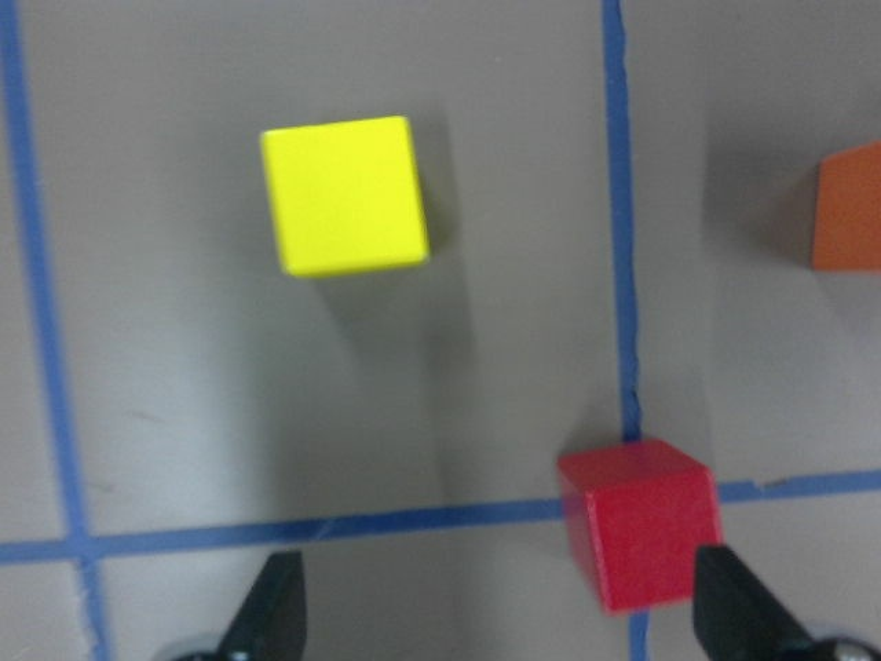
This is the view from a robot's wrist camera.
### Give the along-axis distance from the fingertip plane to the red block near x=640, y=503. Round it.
Looks like 3 in.

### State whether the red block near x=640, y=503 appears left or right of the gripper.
Right, judging by the image.

